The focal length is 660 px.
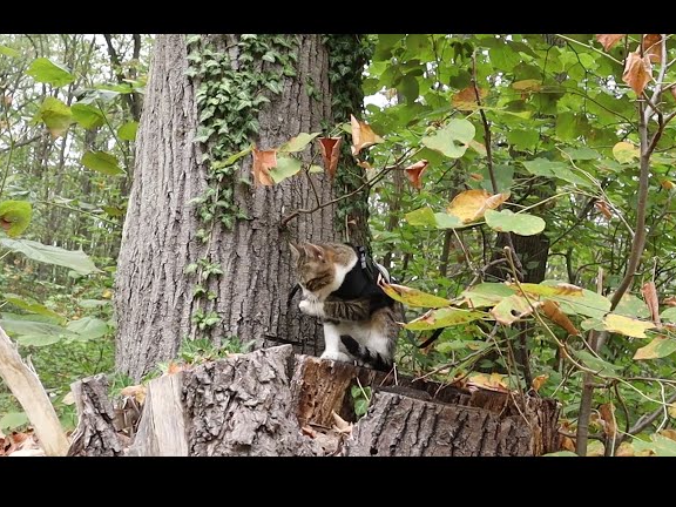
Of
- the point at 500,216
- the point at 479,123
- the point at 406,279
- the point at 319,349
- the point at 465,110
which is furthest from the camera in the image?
the point at 406,279

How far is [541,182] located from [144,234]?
2.42 meters

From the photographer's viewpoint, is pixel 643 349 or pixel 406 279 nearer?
pixel 643 349

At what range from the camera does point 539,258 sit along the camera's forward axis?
510 cm

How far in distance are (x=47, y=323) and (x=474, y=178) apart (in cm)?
207

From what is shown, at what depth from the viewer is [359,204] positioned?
338 cm

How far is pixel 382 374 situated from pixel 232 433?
0.85 metres

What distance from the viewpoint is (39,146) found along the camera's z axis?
38.8 feet

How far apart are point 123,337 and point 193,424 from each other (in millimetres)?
1218

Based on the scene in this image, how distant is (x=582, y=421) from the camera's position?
7.88 ft

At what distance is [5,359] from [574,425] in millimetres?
2462

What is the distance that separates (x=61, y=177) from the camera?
1159 centimetres

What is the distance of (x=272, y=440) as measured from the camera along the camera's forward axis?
196 centimetres

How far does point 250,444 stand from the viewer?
6.32 ft

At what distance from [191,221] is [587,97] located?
1.84m

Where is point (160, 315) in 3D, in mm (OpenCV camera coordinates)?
(-788, 273, 2928)

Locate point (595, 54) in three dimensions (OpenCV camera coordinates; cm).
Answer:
(131, -101, 329)

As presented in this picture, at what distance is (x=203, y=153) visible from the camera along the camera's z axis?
2985mm

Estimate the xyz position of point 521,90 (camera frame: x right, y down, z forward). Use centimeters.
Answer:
(82, -73, 292)

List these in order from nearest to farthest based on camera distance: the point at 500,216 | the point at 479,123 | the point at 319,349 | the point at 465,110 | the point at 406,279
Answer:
the point at 500,216 < the point at 465,110 < the point at 319,349 < the point at 479,123 < the point at 406,279

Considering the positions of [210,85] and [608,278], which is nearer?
[210,85]

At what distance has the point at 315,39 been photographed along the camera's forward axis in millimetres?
3191

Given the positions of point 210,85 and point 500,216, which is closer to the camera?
point 500,216
